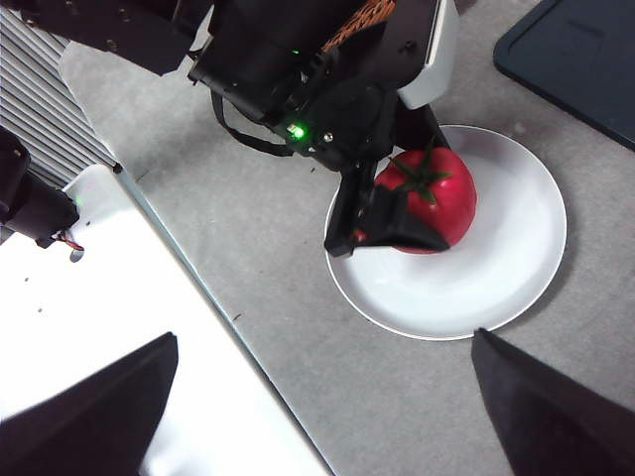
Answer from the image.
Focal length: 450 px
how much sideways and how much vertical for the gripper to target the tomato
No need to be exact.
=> Shift it 7 centimeters right and 0 centimeters up.
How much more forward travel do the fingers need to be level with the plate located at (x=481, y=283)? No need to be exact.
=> About 20 centimeters.
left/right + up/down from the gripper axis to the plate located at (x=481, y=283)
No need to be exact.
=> The gripper should go 12 centimeters right and 8 centimeters down.
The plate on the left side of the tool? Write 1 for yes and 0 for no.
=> 0
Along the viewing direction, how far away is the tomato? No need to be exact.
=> Approximately 30 centimeters.
